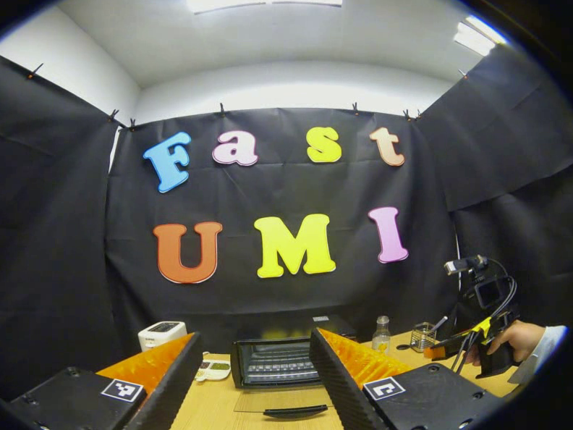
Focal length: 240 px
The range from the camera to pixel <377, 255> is 36.8 in.
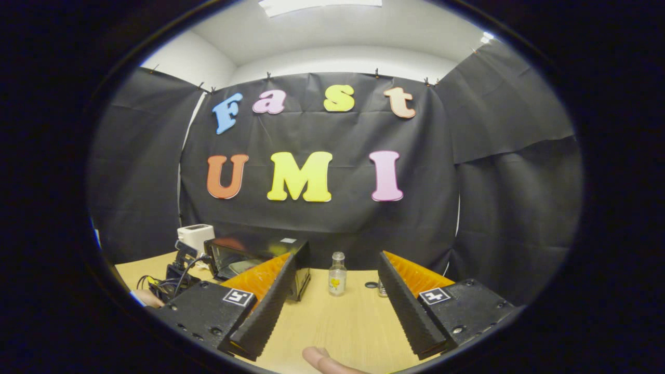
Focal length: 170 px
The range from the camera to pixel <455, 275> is 25.8 in.
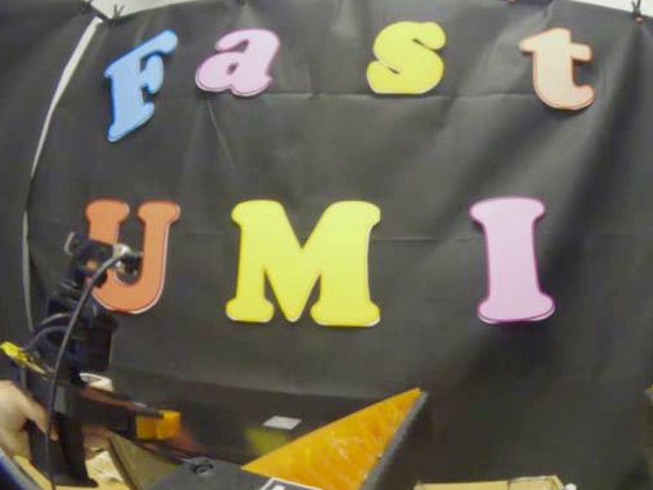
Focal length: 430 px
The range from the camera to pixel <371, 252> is 36.1 in.
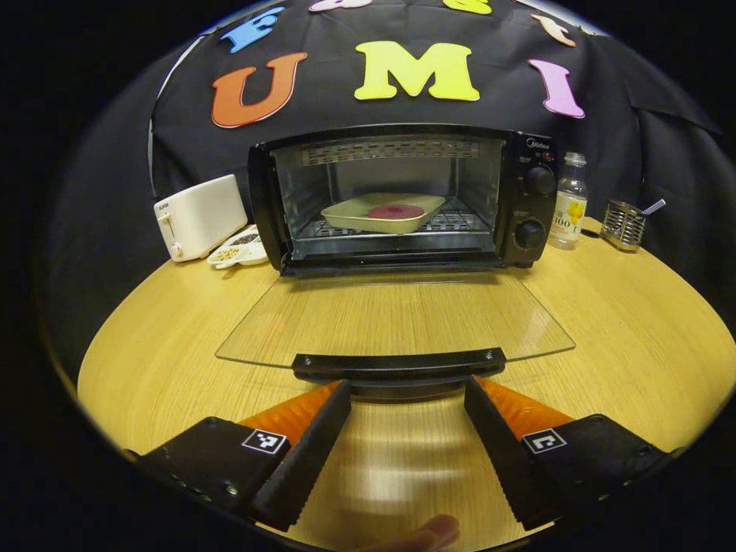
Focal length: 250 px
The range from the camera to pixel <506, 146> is 7.1 in.
